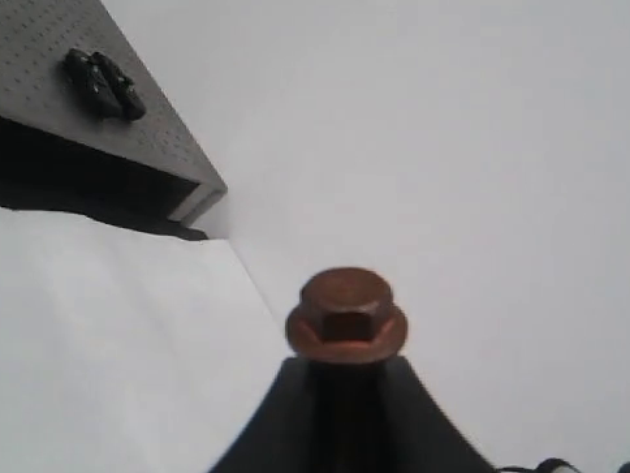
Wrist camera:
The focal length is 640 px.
**nearer the camera? the point at (x=65, y=369) or the copper bolt at (x=346, y=319)**
the copper bolt at (x=346, y=319)

**whether the point at (x=303, y=405) is farther from the viewer than the point at (x=181, y=306)
(Y/N)**
N

**I want to know how far the point at (x=358, y=245) is from the camera.**
85.1 centimeters

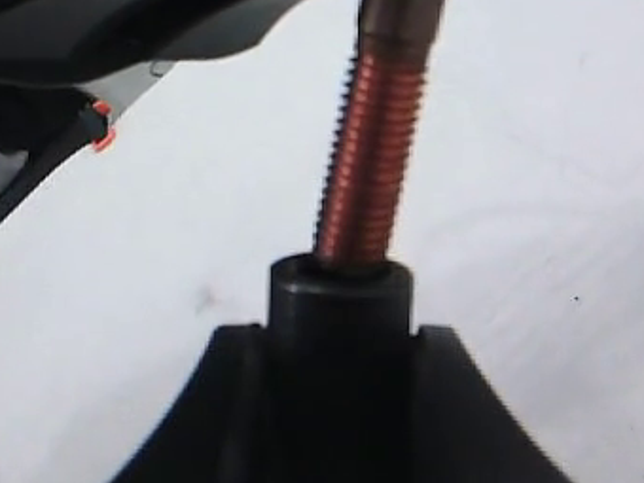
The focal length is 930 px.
**nearer the camera? the point at (x=16, y=29) or the point at (x=491, y=419)**
the point at (x=491, y=419)

**whether the point at (x=432, y=319) is farther from the viewer than the black sleeve at (x=338, y=387)
(Y/N)**
Y

**I want to know how far the point at (x=133, y=196) is from the camera.**
58.0 centimeters

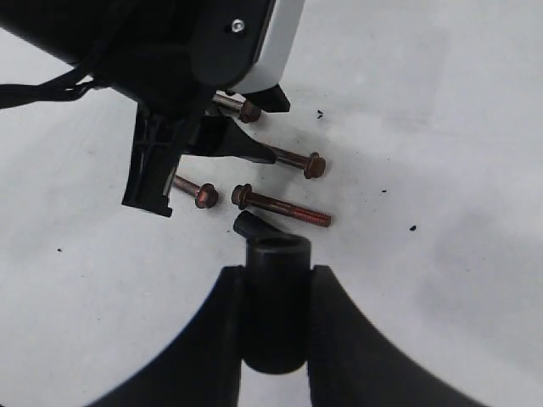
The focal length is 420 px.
**nearer the camera? the point at (x=361, y=98) or the black cylindrical sleeve at (x=276, y=315)**
the black cylindrical sleeve at (x=276, y=315)

**whether the point at (x=17, y=374) is farther from the viewer than the point at (x=160, y=120)
(Y/N)**
Y

**I want to know how far the point at (x=110, y=197) is from the camera.**
35.2 centimeters

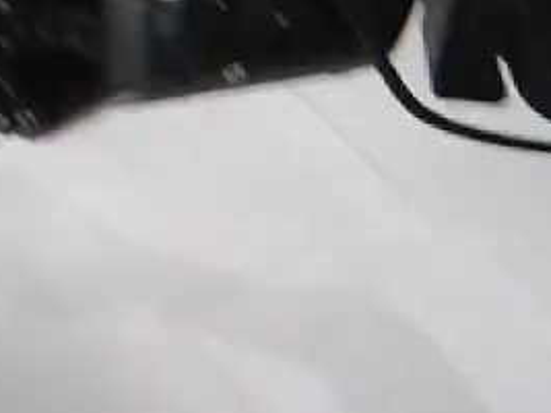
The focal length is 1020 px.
**nearer the camera? the point at (x=85, y=321) or the point at (x=543, y=275)**
the point at (x=85, y=321)

**whether the point at (x=118, y=54) is farther from the viewer than the point at (x=110, y=143)
(Y/N)**
N

**I want to know how far the point at (x=269, y=195) is from the camera.**
70.8 centimeters

